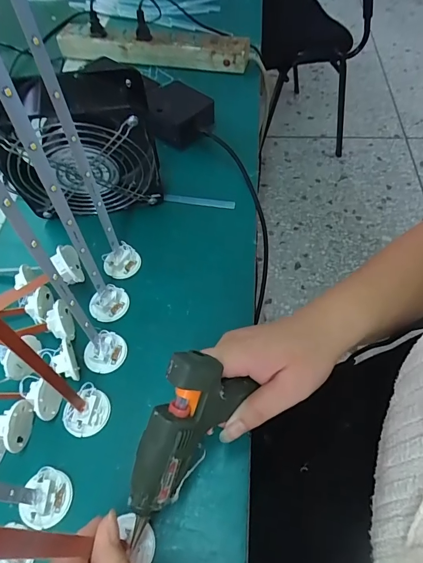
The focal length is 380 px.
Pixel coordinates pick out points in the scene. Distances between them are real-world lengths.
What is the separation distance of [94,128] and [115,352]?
0.199 metres

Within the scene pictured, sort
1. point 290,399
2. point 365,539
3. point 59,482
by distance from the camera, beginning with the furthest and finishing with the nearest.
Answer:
1. point 365,539
2. point 59,482
3. point 290,399

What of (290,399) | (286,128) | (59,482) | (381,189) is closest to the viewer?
(290,399)

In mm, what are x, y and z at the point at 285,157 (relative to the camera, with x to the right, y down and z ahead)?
(301, -508, 1553)

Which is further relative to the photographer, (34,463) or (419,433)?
(34,463)

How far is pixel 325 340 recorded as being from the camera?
0.909 ft

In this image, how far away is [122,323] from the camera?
0.369 m

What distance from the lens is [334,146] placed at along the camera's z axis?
156.4 cm

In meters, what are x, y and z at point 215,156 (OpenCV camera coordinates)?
(0.006, -0.160, 0.485)

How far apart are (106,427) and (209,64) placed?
1.750ft

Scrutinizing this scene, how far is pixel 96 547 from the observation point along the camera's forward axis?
0.206m

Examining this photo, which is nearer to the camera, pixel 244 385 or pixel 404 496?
pixel 404 496

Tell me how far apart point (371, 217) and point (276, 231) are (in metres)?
0.343

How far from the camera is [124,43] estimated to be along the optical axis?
584 mm

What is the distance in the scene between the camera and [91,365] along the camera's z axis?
345 millimetres

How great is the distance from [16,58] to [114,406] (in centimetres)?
64.1

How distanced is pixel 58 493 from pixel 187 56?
58.7cm

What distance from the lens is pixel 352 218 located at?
136.9 centimetres

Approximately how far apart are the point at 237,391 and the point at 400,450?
0.108m

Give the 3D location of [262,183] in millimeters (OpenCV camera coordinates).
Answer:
(198, -379, 1461)

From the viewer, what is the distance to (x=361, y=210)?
138.5 centimetres

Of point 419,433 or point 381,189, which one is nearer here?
point 419,433

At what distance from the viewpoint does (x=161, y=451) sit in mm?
235
